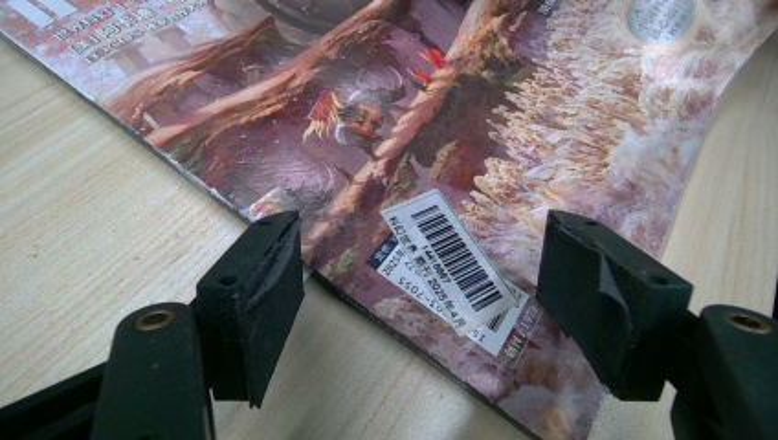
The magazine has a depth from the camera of 13 cm.
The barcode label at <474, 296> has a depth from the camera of 11 cm.
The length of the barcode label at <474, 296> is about 4 cm.
